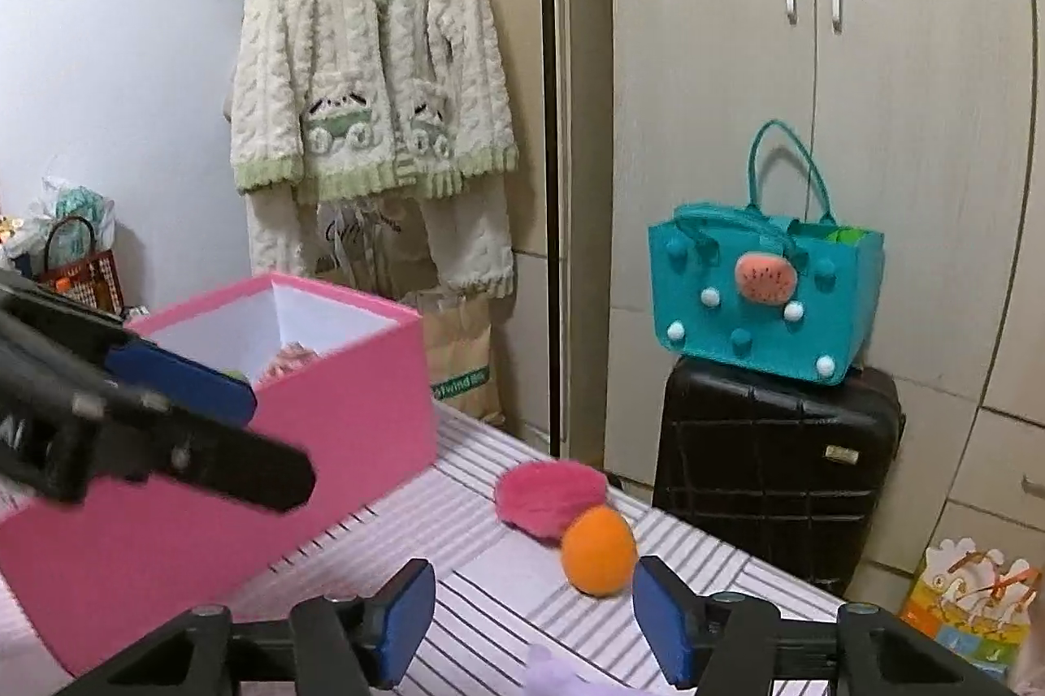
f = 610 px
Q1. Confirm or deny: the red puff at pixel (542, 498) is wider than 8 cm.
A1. no

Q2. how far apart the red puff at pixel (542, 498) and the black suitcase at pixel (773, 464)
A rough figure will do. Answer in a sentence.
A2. The distance from the red puff at pixel (542, 498) to the black suitcase at pixel (773, 464) is 57 cm.

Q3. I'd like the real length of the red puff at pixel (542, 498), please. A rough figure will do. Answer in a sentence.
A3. Judging from the image, the red puff at pixel (542, 498) is about 6 cm long.

